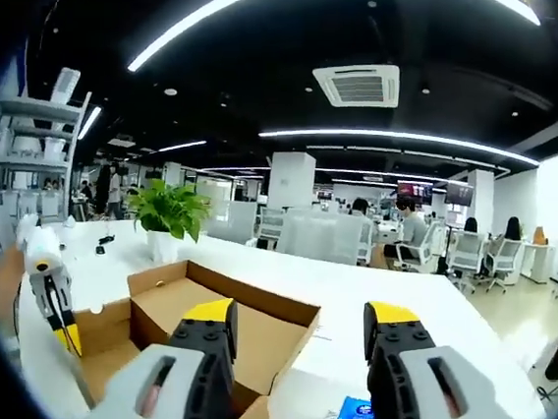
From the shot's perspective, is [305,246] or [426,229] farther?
[426,229]

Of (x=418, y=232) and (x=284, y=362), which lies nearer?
(x=284, y=362)

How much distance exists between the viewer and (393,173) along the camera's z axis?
428.6cm

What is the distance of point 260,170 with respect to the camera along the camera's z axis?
4745 mm

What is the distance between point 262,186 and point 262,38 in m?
3.378

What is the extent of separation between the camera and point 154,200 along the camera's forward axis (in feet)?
2.228

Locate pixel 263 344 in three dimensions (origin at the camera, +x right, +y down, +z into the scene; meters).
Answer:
(-0.023, 0.177, 0.230)

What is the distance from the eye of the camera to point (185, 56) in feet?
6.079

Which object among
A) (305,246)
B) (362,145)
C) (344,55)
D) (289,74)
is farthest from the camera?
(362,145)

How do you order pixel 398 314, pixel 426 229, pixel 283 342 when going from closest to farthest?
pixel 398 314, pixel 283 342, pixel 426 229

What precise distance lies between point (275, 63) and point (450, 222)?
342.5 centimetres

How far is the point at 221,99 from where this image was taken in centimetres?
294.3

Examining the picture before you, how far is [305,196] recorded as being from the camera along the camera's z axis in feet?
15.199

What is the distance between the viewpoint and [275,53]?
1849mm

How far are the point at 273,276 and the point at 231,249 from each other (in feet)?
1.392

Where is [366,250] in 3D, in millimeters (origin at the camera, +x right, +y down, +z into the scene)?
(1106, 519, 2418)

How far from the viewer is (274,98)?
2854mm

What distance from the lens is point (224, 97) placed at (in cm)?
287.9

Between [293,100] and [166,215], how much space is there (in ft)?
9.155

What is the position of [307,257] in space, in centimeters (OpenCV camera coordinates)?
(15.6, 26.0, 109.9)

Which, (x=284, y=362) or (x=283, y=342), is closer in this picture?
(x=284, y=362)

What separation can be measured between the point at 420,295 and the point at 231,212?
1750 millimetres

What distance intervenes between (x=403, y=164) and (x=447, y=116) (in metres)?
2.288
